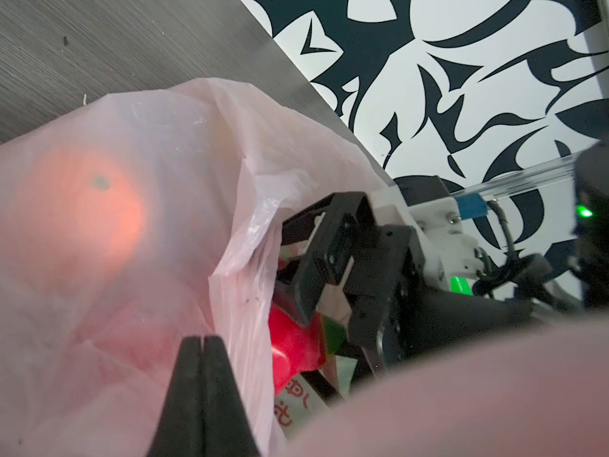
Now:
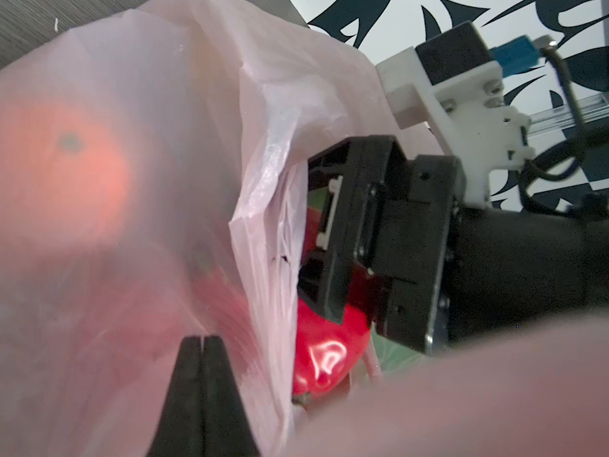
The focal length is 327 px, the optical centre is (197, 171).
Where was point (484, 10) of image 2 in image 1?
[478, 67]
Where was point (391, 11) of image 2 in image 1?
[389, 69]
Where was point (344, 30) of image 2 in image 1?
[345, 87]
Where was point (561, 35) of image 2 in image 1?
[557, 89]
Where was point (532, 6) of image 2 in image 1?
[524, 63]
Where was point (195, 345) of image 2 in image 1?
on the gripper
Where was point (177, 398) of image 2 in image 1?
on the gripper
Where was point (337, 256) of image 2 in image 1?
moved
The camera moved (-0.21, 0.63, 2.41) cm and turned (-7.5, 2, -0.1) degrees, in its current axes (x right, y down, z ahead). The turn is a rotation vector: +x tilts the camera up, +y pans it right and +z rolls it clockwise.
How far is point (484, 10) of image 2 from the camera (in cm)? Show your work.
In image 1: (478, 67)
Lens distortion: small, but non-square pixels can throw off triangulation
Depth ≈ 59.0 cm
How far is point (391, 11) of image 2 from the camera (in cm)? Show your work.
In image 1: (389, 69)
Lens distortion: small, but non-square pixels can throw off triangulation
Depth ≈ 60.8 cm
